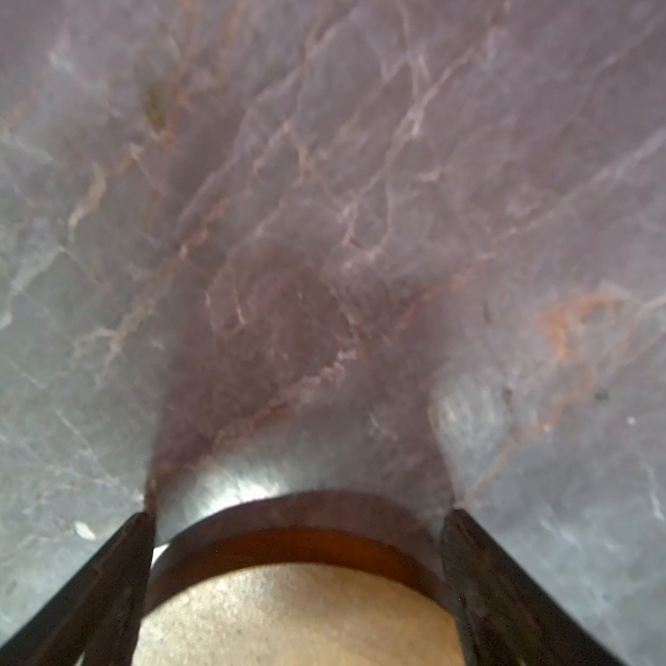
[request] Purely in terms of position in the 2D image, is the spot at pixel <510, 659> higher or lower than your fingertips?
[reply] The spot at pixel <510, 659> is lower in the 2D image.
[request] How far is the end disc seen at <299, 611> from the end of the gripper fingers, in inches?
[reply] About 0.7 in from the end disc seen at <299, 611>.
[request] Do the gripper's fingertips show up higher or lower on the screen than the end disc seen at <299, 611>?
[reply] In the frame, the gripper's fingertips appear higher than the end disc seen at <299, 611>.
